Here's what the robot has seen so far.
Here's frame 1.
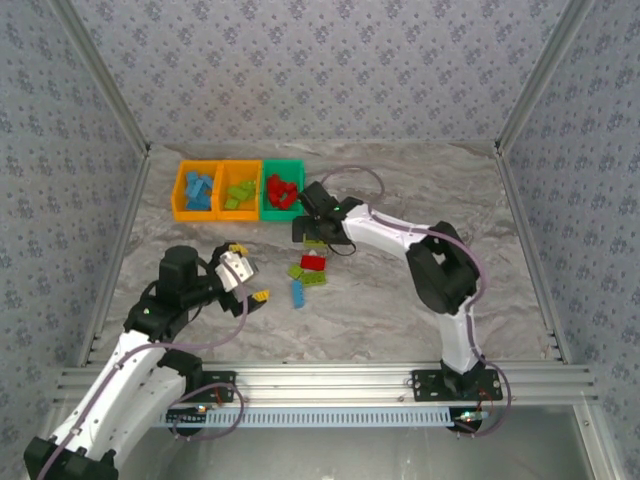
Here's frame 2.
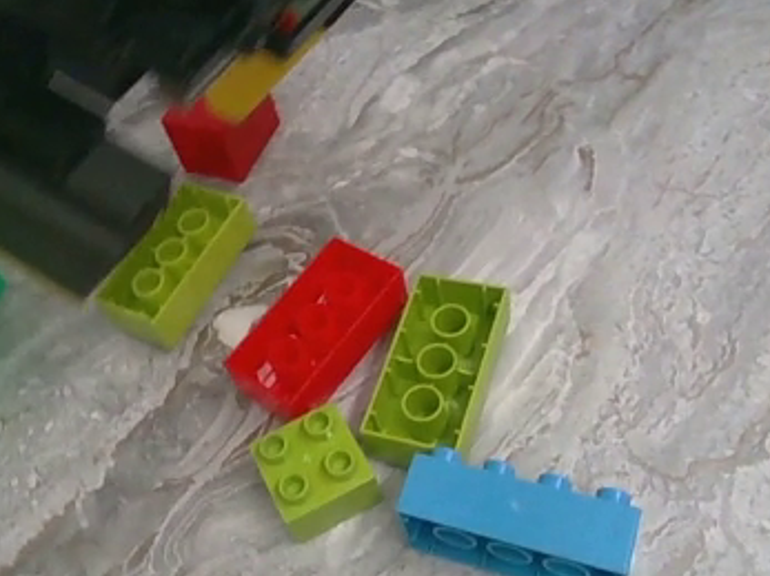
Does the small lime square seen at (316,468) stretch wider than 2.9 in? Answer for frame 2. no
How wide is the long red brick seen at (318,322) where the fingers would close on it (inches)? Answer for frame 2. 1.5
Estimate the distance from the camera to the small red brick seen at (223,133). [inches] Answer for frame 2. 14.1
